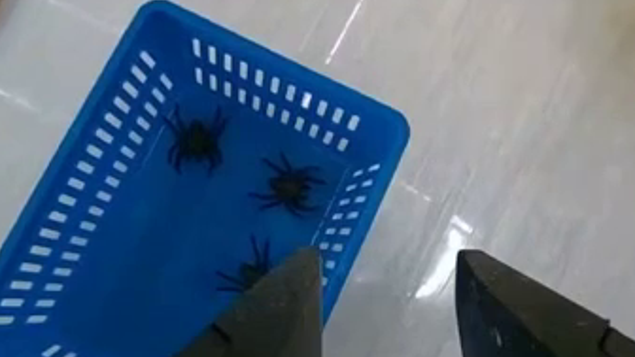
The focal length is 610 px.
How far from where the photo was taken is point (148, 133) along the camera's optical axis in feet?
0.892

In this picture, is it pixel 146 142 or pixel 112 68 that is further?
pixel 146 142

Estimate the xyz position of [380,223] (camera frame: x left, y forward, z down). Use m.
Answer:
(-0.030, 0.284, 0.021)

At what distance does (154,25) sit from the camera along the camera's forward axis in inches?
9.18

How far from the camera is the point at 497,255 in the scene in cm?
28.5

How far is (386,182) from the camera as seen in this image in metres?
0.228

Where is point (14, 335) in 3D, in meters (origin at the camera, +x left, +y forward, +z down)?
(0.114, 0.234, 0.059)

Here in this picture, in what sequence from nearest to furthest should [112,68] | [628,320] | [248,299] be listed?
[248,299], [112,68], [628,320]

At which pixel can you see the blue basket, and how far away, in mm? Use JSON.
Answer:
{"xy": [87, 227], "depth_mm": 259}

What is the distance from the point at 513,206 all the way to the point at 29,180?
0.223 metres

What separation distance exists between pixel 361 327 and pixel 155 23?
0.513 ft

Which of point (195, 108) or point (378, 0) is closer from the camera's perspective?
point (195, 108)

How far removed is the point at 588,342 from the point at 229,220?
0.710 feet

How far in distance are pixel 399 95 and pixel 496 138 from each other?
0.051 meters

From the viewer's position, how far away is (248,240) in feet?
0.899

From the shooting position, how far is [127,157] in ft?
0.868

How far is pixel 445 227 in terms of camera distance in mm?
285

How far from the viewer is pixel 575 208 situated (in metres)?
0.290
